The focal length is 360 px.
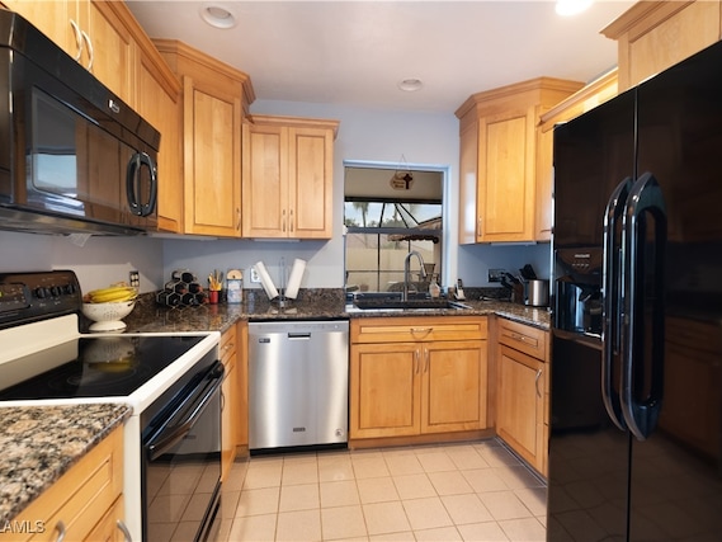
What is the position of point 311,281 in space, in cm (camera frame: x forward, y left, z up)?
(293, 40, -8)

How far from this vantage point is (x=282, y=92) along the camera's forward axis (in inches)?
105

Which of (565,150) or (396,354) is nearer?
(565,150)

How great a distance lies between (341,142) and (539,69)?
145 cm

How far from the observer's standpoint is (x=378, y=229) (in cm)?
307

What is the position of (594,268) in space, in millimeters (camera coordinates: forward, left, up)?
(1156, -743, 8)

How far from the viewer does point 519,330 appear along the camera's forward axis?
2.22 metres

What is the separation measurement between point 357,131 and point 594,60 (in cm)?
163

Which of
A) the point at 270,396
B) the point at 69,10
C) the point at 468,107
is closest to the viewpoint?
the point at 69,10

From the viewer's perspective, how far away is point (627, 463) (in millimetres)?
1058

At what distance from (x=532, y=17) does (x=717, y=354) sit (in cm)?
174

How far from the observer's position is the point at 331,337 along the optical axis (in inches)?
90.5

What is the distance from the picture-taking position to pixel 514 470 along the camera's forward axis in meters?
2.18

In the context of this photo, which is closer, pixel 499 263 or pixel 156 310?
pixel 156 310

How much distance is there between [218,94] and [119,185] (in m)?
1.27

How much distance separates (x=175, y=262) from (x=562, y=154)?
2.57 m

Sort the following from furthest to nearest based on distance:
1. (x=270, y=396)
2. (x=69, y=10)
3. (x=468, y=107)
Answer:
(x=468, y=107) > (x=270, y=396) > (x=69, y=10)

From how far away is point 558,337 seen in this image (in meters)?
1.34

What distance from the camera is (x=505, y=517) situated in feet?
5.82

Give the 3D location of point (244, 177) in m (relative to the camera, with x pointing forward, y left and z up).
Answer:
(2.49, 0.79, 0.64)

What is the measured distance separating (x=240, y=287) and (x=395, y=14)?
194cm

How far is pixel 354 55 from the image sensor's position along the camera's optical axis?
2155 millimetres
